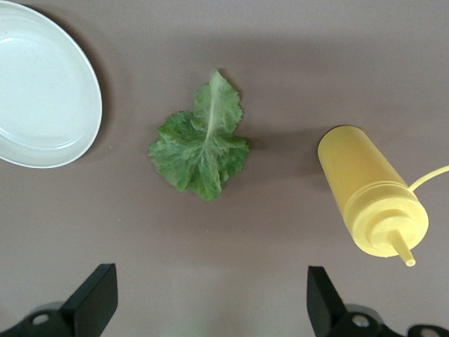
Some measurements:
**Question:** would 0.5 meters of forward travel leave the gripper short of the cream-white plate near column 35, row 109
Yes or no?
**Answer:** no

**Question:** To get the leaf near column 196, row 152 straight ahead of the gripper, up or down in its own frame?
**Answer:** up

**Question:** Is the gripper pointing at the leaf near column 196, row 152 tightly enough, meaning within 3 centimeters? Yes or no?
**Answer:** no

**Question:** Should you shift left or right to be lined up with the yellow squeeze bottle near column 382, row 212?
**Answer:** right

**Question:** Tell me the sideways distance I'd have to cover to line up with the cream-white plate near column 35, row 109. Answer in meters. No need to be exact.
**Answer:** left by 0.24 meters

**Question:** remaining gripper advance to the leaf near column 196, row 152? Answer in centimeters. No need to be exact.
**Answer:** 25 centimeters

